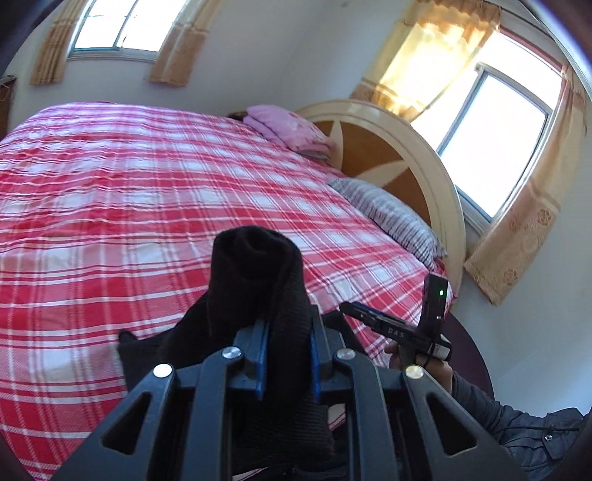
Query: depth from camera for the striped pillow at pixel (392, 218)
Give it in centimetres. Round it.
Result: Approximately 89 cm.
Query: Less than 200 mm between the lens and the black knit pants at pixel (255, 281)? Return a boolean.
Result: true
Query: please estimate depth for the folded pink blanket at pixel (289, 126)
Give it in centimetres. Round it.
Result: It's about 121 cm away.
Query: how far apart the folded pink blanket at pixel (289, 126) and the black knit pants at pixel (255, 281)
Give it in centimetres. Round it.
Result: About 134 cm, straight-line.
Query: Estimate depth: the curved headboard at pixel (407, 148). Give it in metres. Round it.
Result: I'd estimate 1.08 m.
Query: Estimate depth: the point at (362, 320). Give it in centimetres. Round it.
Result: 29 cm or so.
